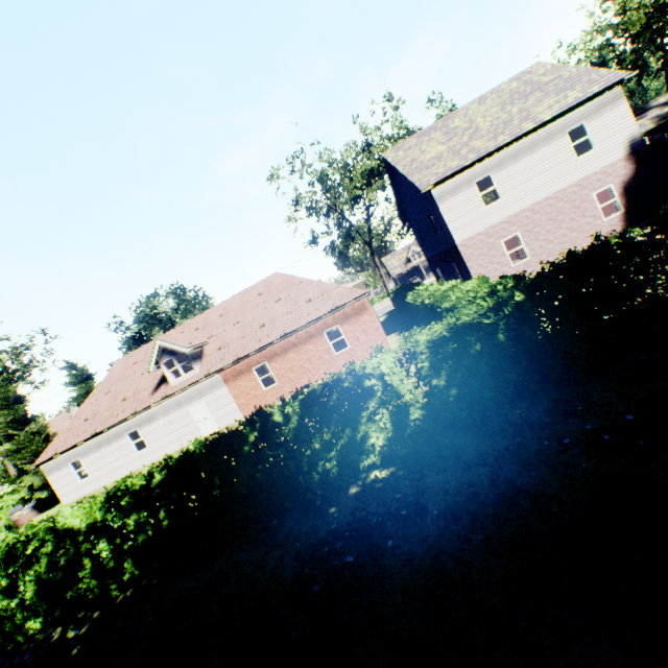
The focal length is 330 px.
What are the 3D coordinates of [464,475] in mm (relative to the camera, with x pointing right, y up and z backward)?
(2231, -2408, -5688)

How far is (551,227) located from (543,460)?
1709 centimetres

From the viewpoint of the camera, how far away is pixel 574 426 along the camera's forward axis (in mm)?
5496

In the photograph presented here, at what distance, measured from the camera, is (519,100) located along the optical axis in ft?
63.6

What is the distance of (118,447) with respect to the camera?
22406 mm

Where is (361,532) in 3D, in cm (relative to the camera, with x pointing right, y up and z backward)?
(46, -329, -553)

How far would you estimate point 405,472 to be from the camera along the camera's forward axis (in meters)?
6.65

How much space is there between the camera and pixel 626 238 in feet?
21.2

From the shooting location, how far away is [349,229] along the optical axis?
33562 mm

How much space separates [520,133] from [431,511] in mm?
19623

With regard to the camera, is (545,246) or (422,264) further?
(422,264)

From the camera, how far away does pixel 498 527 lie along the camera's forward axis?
4.39 m

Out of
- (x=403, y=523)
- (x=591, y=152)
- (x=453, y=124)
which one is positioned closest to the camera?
(x=403, y=523)

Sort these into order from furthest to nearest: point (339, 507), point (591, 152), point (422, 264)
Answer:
point (422, 264) > point (591, 152) > point (339, 507)

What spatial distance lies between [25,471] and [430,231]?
68.2 meters

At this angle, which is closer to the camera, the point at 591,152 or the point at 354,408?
the point at 354,408

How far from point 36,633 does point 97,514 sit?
3.07 m

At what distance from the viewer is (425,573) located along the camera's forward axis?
429 cm

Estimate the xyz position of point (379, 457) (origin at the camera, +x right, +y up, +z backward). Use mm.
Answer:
(963, -2624, -7086)

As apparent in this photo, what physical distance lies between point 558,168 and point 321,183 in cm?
1854

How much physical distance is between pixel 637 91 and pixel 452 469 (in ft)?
365

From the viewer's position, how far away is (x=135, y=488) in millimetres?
6871

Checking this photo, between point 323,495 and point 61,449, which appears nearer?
point 323,495
